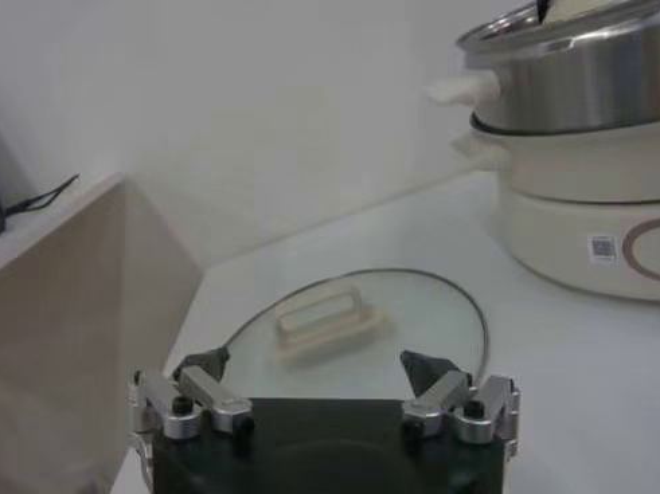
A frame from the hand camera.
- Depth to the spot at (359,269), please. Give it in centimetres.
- Approx. 55.8 centimetres.
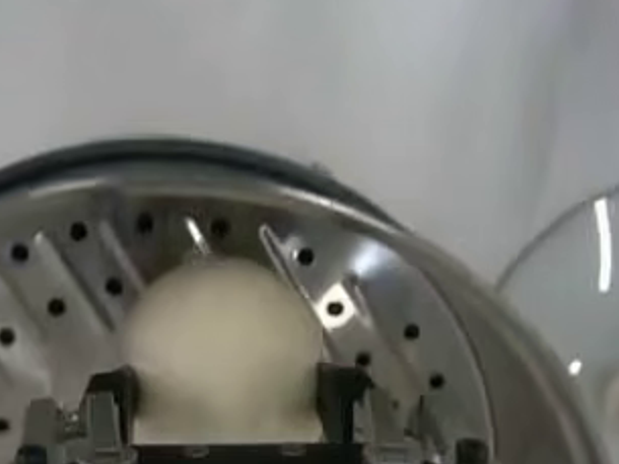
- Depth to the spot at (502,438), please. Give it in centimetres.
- Approx. 28.9 centimetres.
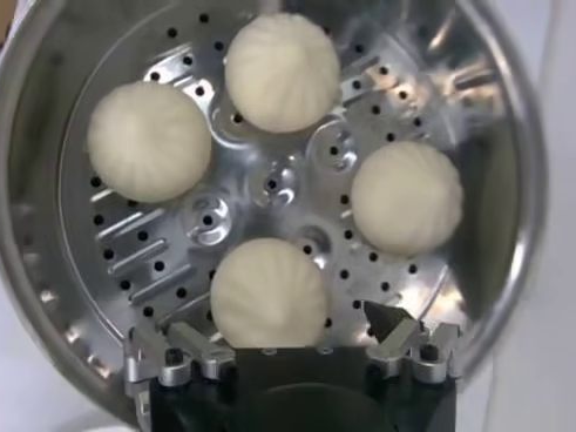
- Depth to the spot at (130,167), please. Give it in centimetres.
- Approx. 21.7 centimetres.
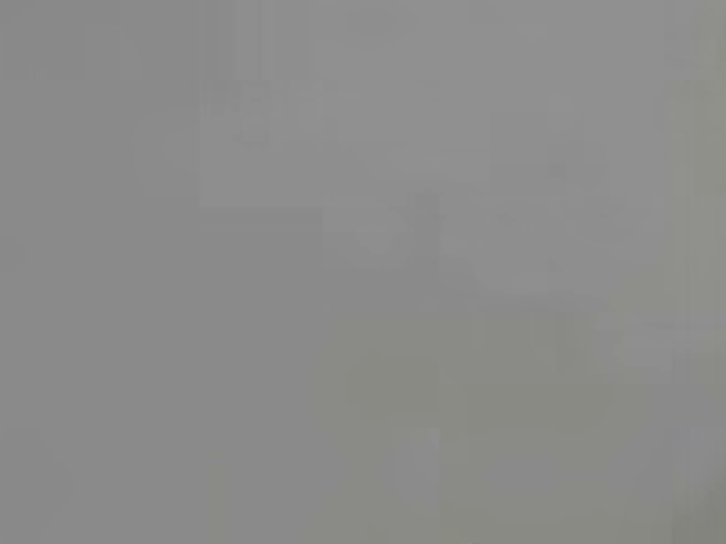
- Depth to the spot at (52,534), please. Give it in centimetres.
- Approx. 60.4 centimetres.
